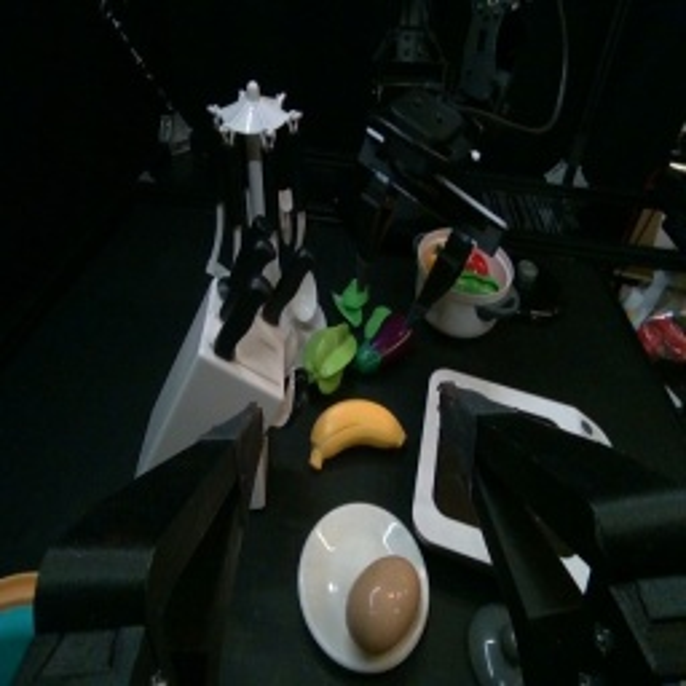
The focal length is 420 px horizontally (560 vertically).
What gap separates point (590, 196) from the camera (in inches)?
32.59

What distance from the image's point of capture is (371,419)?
0.441 metres
